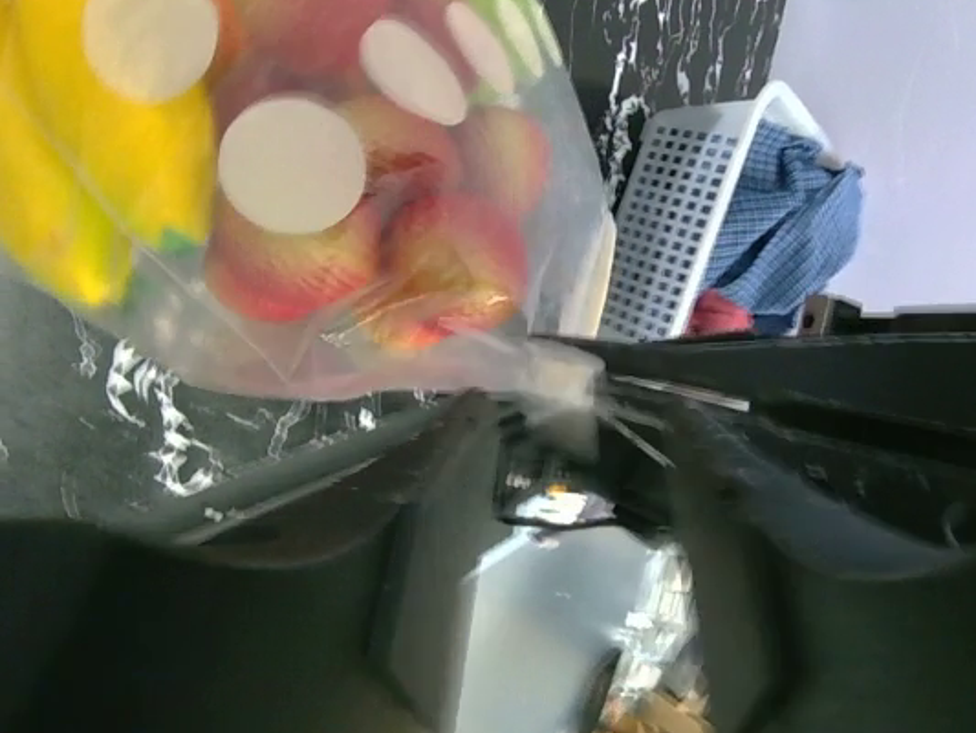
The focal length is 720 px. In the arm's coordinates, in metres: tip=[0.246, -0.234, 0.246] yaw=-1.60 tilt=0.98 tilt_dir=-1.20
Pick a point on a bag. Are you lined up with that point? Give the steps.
Bag: pixel (259, 142)
Going straight down, the gripper lands at: (75, 161)
Gap right in the image ≈ -0.019 m (measured in the arm's xy plane; from this camera angle, the point appears right of the landing spot)
Gap up in the image ≈ 0.046 m
Image right, in the arm's axes = (cos(yaw), sin(yaw)) = (cos(-1.60), sin(-1.60)) = (-0.029, -1.000)
Image up, in the arm's axes = (-sin(yaw), cos(yaw)) = (1.000, -0.029)
Move = gap right × image right + gap up × image up = -0.019 × (-0.029, -1.000) + 0.046 × (1.000, -0.029) = (0.047, 0.018) m
New position = tip + move = (0.246, -0.234) + (0.047, 0.018) = (0.293, -0.216) m
Distance to move = √(0.047² + 0.018²) = 0.050 m
Lined up (within 0.02 m)? 0.050 ≥ 0.02, so no
